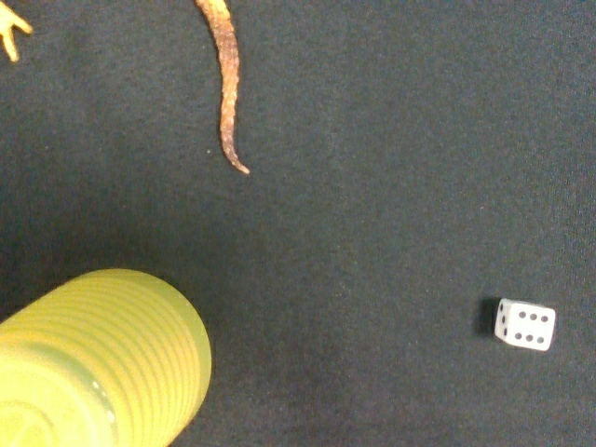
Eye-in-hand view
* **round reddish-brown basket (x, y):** No round reddish-brown basket in view
* **estimated depth of the point at (348, 225):** 229 millimeters
* **farther target (the ribbed yellow cup @ (102, 363), the point at (146, 113)):** The point at (146, 113)
